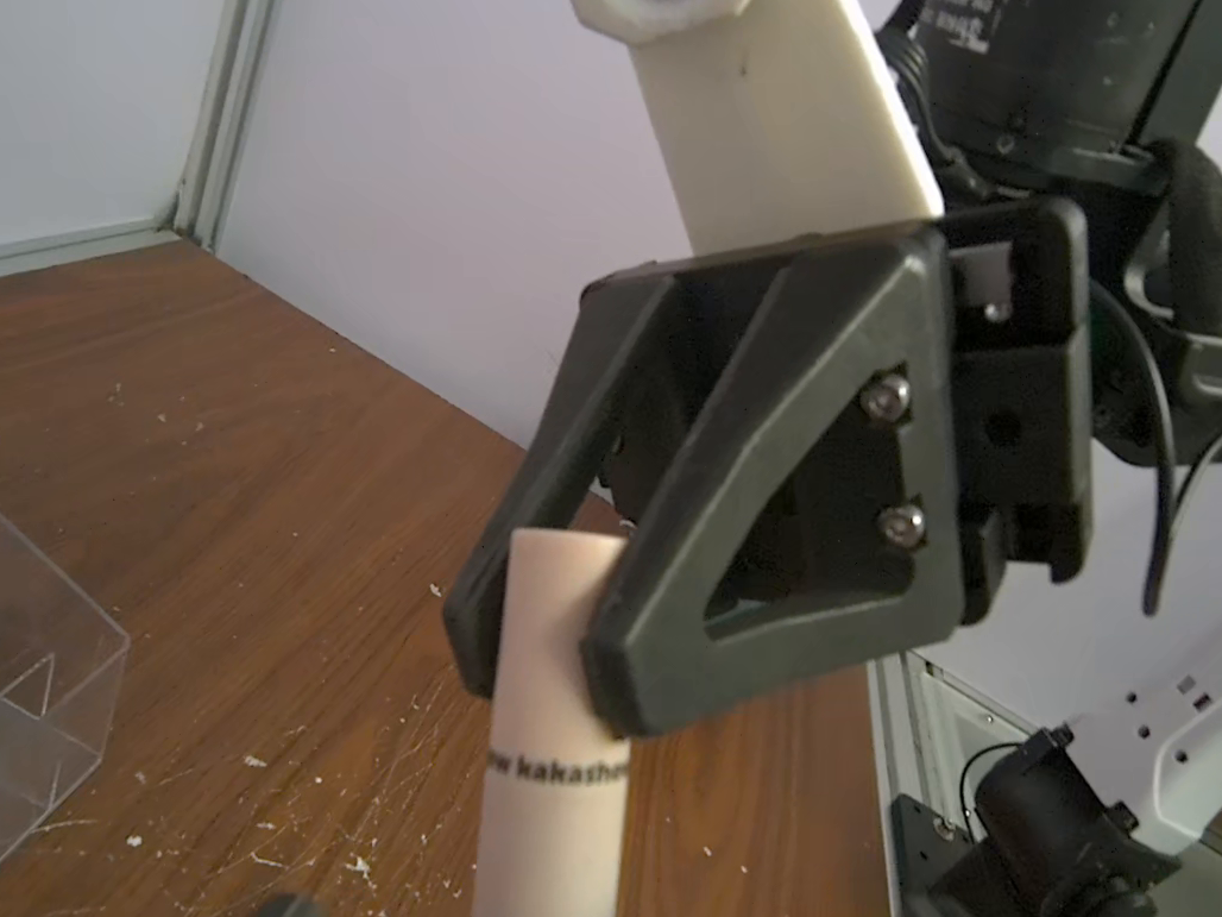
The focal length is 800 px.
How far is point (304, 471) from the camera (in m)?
0.543
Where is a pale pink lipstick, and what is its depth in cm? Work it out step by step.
Location: (554, 871)
Edge pixels: (481, 816), (623, 830)
Apparent size = sqrt((623 - 481)^2 + (830 - 816)^2) = 143 px
Actual size ≈ 1.8 cm
Distance from the camera = focal length * actual size / apparent size = 800 * 1.8 / 143 = 10.1 cm
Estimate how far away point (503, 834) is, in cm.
9.9
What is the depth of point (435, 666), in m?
0.460
